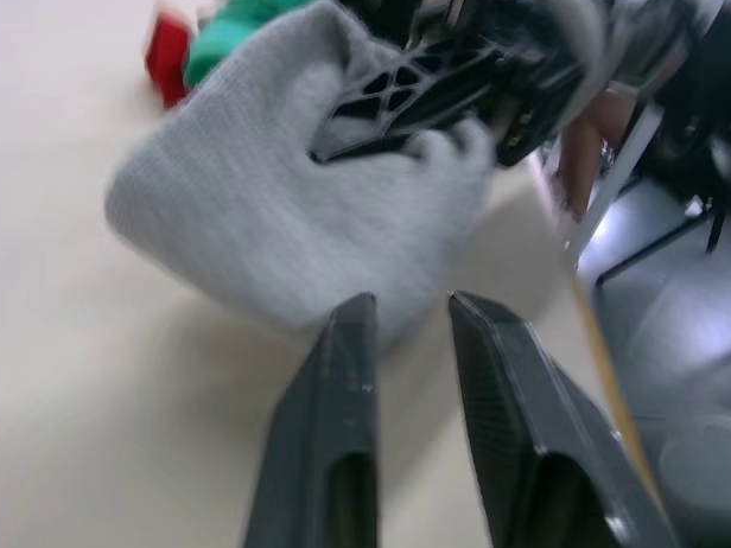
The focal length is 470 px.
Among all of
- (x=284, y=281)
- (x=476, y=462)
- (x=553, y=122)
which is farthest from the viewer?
(x=553, y=122)

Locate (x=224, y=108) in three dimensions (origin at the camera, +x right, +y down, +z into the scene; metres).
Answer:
(-0.035, -0.041, 0.114)

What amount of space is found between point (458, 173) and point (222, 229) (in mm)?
68

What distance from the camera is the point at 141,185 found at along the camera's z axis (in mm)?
97

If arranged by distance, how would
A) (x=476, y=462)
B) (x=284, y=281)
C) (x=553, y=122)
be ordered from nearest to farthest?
(x=476, y=462)
(x=284, y=281)
(x=553, y=122)

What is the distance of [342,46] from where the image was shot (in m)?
0.147

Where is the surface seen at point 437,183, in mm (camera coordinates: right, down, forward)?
(20, -26, 132)

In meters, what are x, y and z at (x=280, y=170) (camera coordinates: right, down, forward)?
(-0.022, -0.027, 0.123)

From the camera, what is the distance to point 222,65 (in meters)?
0.116

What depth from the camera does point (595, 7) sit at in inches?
6.78

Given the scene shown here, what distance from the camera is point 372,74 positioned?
5.86 inches

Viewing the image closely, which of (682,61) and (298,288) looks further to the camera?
(682,61)

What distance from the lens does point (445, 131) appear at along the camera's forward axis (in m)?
0.145

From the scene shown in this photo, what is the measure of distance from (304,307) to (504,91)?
0.113 m

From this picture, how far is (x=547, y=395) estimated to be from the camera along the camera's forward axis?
64mm

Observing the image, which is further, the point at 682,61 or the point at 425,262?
the point at 682,61

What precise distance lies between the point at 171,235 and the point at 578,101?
16.6cm

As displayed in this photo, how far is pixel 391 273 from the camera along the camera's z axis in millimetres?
115

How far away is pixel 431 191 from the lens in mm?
130

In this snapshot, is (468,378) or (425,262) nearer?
(468,378)

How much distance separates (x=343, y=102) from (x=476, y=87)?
0.158 feet

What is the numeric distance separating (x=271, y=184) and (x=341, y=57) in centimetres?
5.6

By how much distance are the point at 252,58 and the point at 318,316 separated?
0.071 meters
